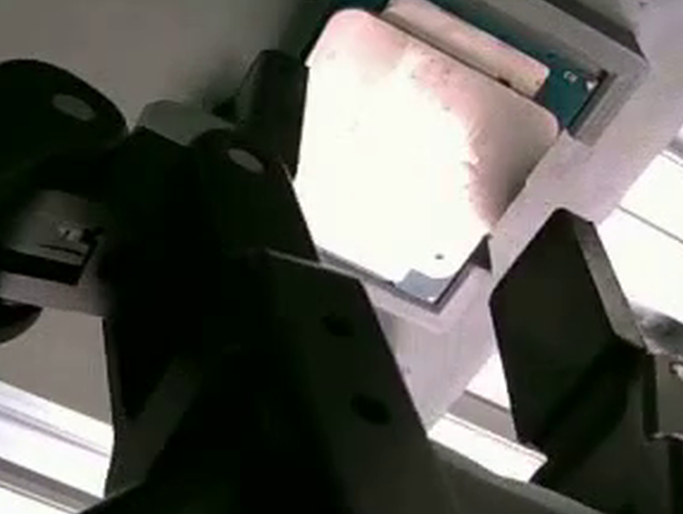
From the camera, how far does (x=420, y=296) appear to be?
17.9 centimetres

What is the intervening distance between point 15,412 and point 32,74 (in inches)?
5.37

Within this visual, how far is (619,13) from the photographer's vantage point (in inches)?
6.19

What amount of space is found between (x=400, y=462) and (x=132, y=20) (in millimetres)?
111

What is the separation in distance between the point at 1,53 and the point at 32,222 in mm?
73

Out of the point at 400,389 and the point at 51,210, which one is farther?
the point at 51,210

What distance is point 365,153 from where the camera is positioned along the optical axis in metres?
0.159

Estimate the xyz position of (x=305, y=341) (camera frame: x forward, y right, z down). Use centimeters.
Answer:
(8.6, -0.3, 0.8)

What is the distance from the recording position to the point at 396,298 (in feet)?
0.582

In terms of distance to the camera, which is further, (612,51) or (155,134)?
(612,51)

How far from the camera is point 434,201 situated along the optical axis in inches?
6.42

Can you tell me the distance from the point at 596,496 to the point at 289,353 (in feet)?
0.147

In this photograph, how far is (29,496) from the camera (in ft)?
0.804

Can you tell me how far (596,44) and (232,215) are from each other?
75 millimetres

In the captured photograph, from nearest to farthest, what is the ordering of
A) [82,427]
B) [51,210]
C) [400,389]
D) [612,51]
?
[400,389] → [51,210] → [612,51] → [82,427]

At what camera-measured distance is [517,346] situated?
149 millimetres

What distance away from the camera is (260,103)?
5.37 inches

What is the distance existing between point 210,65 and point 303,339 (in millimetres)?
93

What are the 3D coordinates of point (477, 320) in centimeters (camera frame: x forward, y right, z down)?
(19.7, 2.8, 1.3)

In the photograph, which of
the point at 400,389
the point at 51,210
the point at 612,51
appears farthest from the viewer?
the point at 612,51

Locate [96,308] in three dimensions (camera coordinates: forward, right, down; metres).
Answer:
(0.118, -0.030, 0.006)

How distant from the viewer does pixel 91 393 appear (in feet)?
0.708
